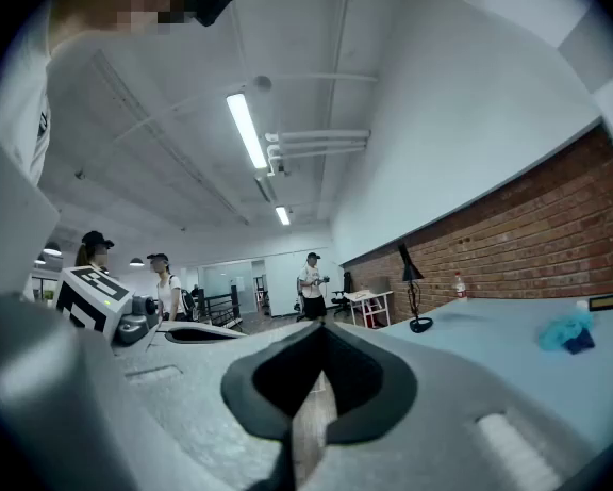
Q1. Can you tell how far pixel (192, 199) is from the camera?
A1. 3.67 m

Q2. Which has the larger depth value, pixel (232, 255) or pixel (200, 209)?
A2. pixel (232, 255)

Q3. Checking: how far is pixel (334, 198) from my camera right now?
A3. 3.99 m

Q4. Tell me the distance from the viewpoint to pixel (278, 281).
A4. 5.17 m

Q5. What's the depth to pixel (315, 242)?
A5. 5.29 m

